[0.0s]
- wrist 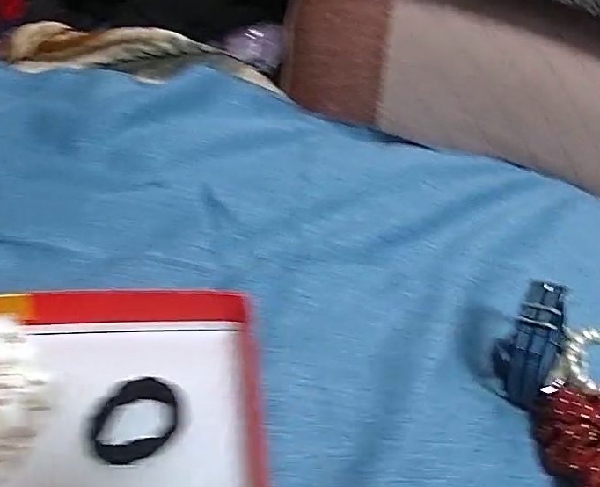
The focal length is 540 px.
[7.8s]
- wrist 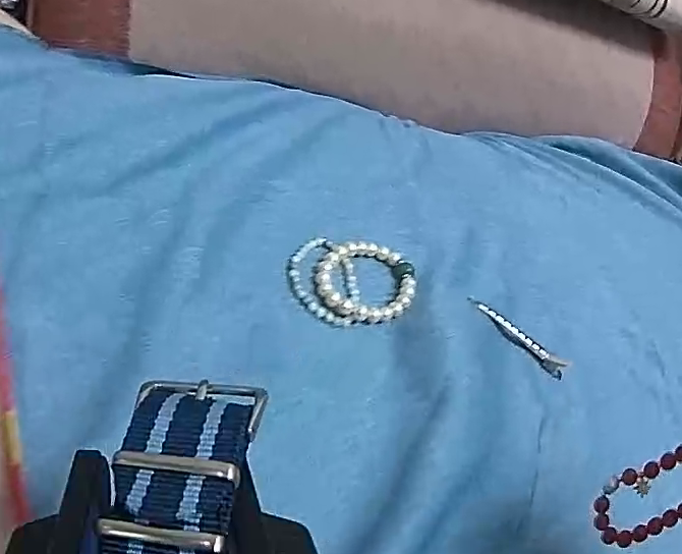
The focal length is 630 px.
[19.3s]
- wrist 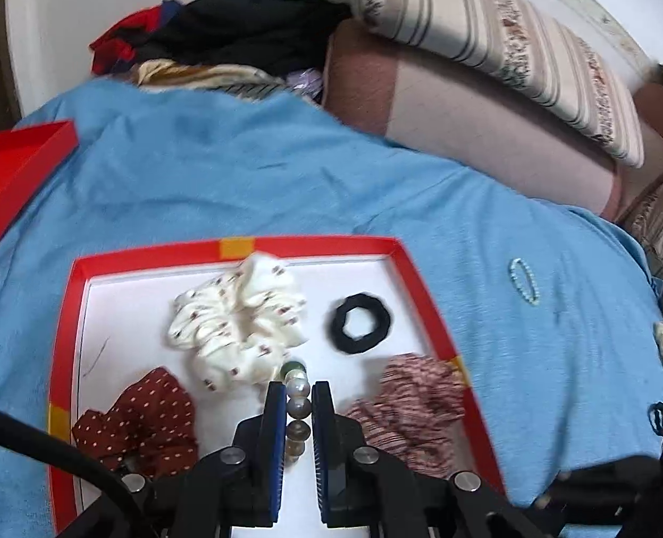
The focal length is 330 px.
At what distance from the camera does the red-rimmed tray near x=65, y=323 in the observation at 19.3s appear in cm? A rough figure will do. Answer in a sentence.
The red-rimmed tray near x=65, y=323 in the observation at 19.3s has a depth from the camera of 16 centimeters.
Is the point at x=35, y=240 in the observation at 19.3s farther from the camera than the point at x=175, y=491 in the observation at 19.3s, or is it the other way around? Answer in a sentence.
Of the point at x=35, y=240 in the observation at 19.3s and the point at x=175, y=491 in the observation at 19.3s, the one sitting further away is the point at x=35, y=240 in the observation at 19.3s.
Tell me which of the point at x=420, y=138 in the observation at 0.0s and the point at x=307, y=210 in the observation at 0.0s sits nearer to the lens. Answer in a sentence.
Of the point at x=307, y=210 in the observation at 0.0s and the point at x=420, y=138 in the observation at 0.0s, the one nearer the lens is the point at x=307, y=210 in the observation at 0.0s.
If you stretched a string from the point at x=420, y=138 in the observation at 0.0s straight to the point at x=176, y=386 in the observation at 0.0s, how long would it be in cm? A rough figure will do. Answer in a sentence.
The point at x=420, y=138 in the observation at 0.0s and the point at x=176, y=386 in the observation at 0.0s sit about 38 centimeters from each other.
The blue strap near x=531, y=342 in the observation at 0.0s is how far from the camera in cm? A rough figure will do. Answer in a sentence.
In camera coordinates, the blue strap near x=531, y=342 in the observation at 0.0s has a depth of 26 centimeters.
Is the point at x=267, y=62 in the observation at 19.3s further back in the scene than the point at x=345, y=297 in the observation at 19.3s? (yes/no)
Yes.
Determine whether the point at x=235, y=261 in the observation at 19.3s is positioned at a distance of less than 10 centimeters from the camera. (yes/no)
No.
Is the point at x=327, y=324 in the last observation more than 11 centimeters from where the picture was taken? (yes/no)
Yes.
